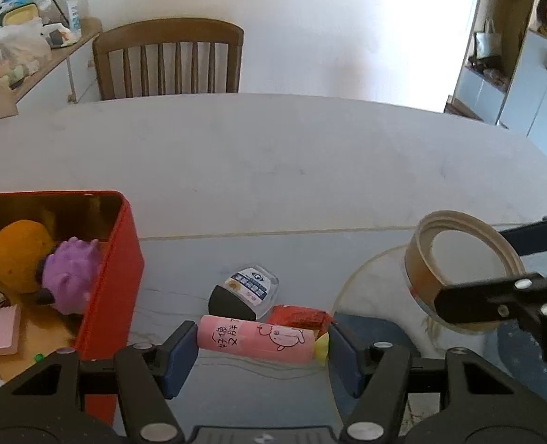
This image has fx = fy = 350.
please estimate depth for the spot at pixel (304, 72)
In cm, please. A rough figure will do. Its depth is about 113 centimeters.
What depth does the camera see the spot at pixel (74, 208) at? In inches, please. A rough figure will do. 9 inches.
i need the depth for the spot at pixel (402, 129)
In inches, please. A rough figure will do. I'd say 19 inches.
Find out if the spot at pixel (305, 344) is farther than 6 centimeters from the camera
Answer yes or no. Yes
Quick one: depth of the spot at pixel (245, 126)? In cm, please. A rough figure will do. Looks like 44 centimeters.
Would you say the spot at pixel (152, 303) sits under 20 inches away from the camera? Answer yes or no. Yes
